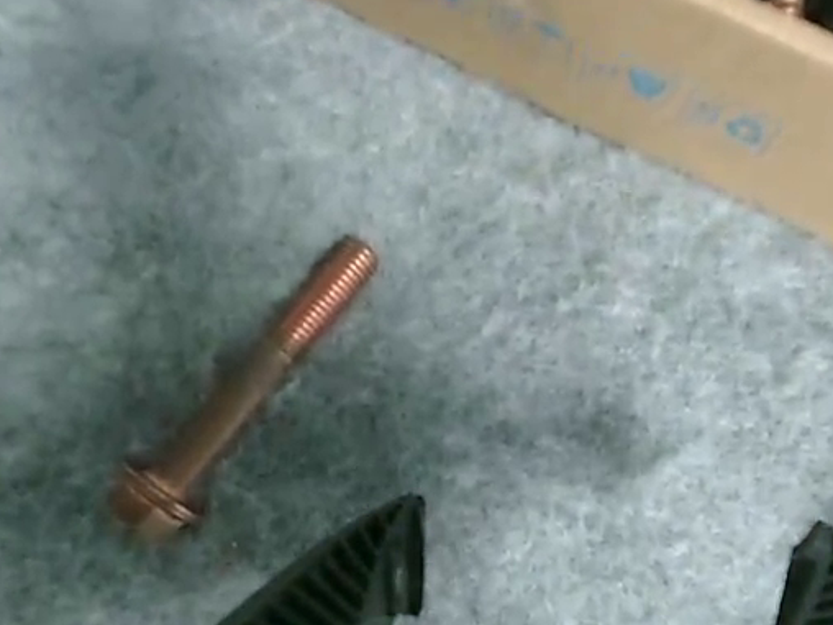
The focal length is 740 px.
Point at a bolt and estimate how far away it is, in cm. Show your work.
Position in the image: (248, 396)
Edge pixels: (128, 526), (376, 266)
Size in the image = √((376 − 128)² + (526 − 266)²) = 359 px
Actual size ≈ 7.3 cm
Depth = focal length × actual size / size in the image = 740 × 7.3 / 359 = 15.0 cm
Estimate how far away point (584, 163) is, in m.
0.174
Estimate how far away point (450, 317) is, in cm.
16.4
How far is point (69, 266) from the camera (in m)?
0.160
